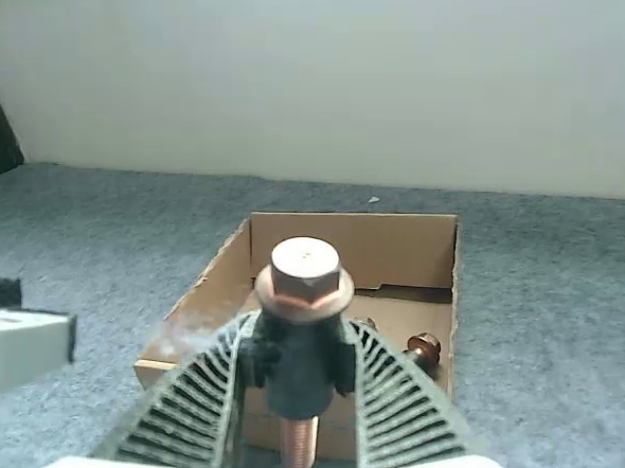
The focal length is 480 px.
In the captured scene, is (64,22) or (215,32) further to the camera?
(64,22)

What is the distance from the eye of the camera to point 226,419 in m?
0.085

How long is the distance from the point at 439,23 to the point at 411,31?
0.024 metres

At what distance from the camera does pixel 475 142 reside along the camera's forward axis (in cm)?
43.8

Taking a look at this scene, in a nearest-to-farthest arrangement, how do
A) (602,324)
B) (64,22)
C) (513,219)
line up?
(602,324) < (513,219) < (64,22)

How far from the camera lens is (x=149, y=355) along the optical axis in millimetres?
252

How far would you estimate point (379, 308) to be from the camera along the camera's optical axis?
325 mm

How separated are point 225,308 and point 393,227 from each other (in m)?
0.128

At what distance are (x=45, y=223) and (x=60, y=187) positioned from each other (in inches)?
4.11

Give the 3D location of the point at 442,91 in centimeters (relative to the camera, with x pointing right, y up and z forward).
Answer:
(11.6, 12.8, 42.6)

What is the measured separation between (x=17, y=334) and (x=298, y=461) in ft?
0.259

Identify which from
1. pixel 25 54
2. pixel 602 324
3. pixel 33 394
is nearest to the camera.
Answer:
pixel 602 324

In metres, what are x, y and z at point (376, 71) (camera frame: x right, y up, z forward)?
(0.059, 0.151, 0.441)

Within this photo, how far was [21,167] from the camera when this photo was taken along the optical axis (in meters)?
0.711

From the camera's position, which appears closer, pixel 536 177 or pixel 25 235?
pixel 536 177

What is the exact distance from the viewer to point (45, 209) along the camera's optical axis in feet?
1.861

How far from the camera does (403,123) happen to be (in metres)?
0.456

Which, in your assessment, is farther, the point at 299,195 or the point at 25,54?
the point at 25,54

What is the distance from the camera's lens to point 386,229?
328mm

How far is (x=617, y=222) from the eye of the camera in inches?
14.73

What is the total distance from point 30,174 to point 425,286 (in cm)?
60.3

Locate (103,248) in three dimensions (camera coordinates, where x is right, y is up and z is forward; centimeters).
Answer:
(-20.0, -1.4, 46.4)

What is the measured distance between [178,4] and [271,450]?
43.6cm
